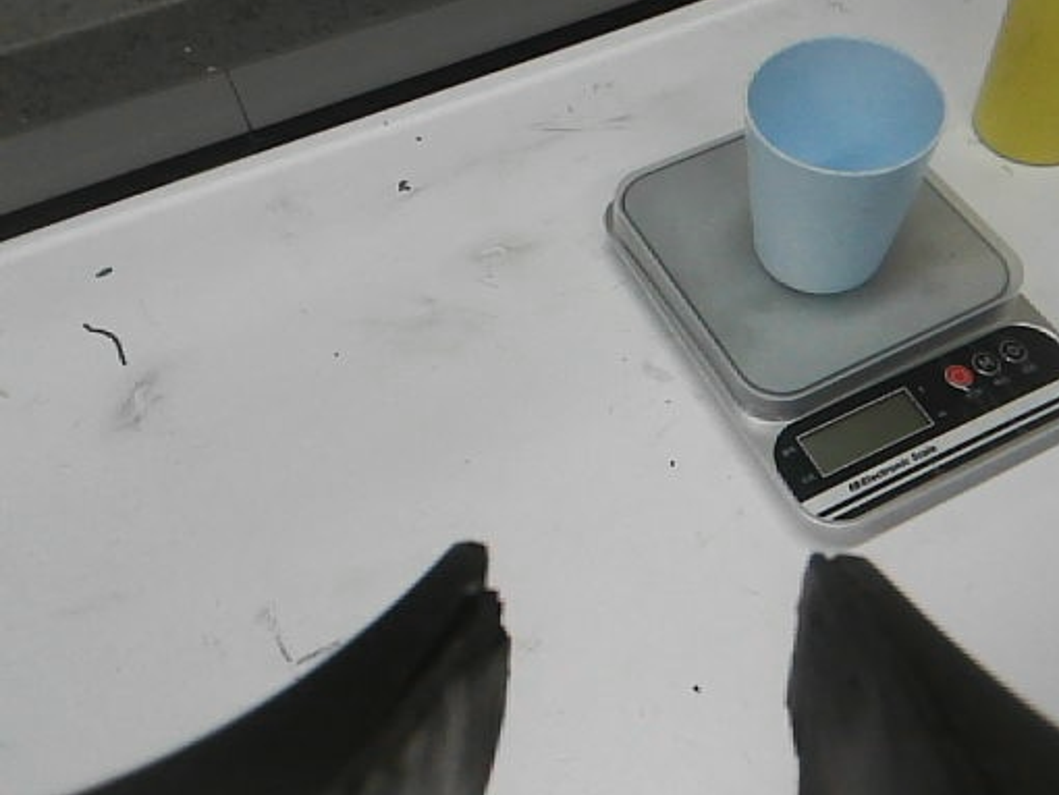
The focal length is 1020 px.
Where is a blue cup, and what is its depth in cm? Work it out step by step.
Position in the image: (846, 115)
Edges: (845, 38), (845, 289)
Apparent size = 289 - 38 = 251 px
True size ≈ 9.9 cm
Distance from the camera = focal length · true size / apparent size = 1020 · 9.9 / 251 = 40.2 cm
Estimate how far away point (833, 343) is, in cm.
42.3
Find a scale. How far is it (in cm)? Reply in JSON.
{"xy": [883, 395], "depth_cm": 42.5}
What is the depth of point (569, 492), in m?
0.425
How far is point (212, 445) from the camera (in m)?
0.440
